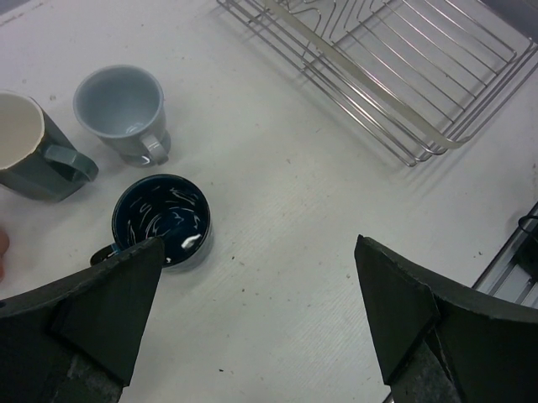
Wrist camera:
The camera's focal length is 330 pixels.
(1) Would nudging the camera rightward bring the dark blue cup @ (165, 207) closer to the middle of the view?
Solution: no
(2) With y measured upward from the image's bottom edge, is the y of the dark blue cup @ (165, 207) less than the y of the grey cup @ (118, 102)?
Solution: yes
(3) Scanning the photo from top to bottom, which of the grey cup @ (118, 102) or the dark blue cup @ (165, 207) would you reach first?
Solution: the grey cup
(4) Left or right: which direction should I push the grey cup @ (118, 102) to widen its gap from the photo's centre line?
Solution: left
(5) Would the dark blue cup @ (165, 207) be on the right or left hand side of a person facing the camera head-on?
Solution: right
